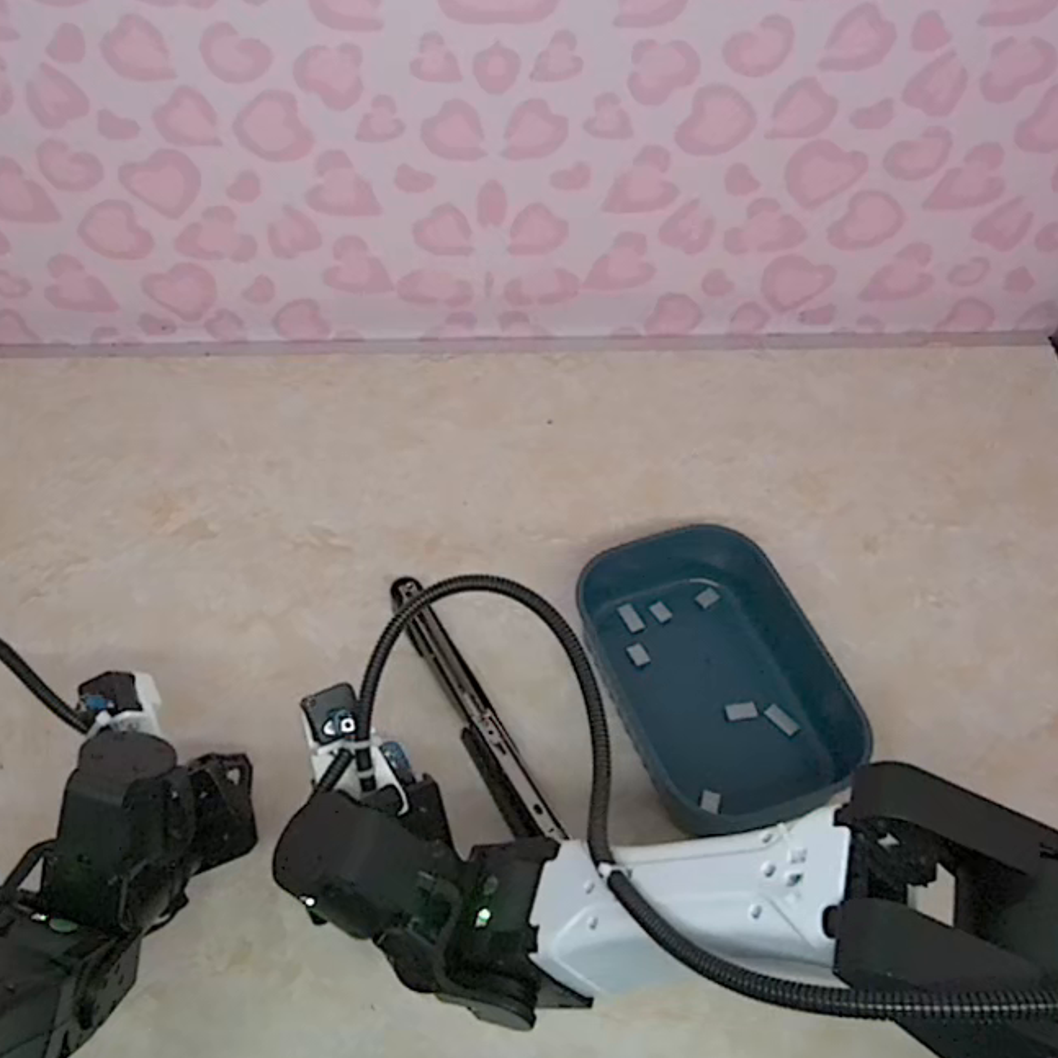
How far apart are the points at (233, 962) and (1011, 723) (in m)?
0.626
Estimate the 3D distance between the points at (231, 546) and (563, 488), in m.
0.307
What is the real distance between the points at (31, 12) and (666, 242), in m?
0.601
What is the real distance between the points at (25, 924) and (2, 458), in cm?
60.1
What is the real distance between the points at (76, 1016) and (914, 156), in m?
0.959
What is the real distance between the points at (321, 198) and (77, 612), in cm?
43.2
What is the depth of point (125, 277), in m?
1.209
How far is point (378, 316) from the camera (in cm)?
124.1
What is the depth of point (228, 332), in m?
1.259
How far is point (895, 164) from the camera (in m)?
1.110
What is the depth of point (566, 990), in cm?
61.4
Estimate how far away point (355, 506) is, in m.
1.110
